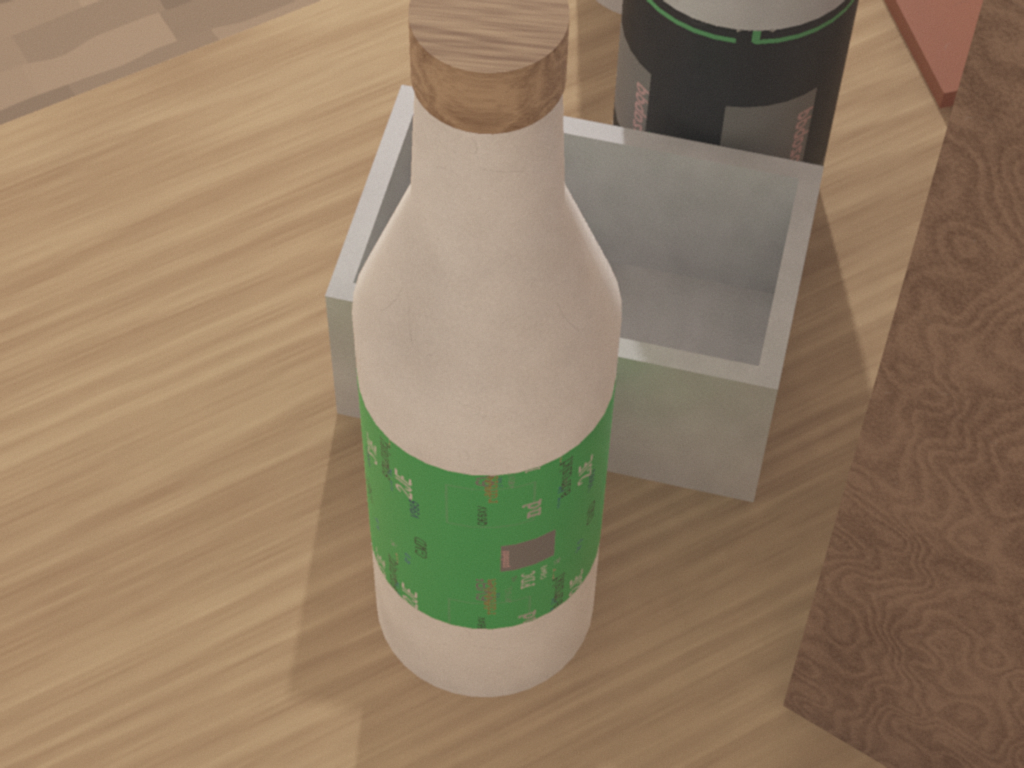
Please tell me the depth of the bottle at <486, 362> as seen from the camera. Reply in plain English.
Around 440 millimeters.

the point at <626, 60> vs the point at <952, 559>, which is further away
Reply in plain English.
The point at <626, 60> sits farther back.

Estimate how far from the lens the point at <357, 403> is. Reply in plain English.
About 607 millimeters from the camera.

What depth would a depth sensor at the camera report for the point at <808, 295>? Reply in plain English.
About 640 millimeters from the camera.

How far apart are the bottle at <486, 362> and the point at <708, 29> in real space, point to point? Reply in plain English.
I'd say 164 millimeters.

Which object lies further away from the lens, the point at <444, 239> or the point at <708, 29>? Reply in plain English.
The point at <708, 29> is more distant.

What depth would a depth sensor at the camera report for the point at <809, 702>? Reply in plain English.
Approximately 554 millimeters.

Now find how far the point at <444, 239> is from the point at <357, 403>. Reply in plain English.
Close to 188 millimeters.

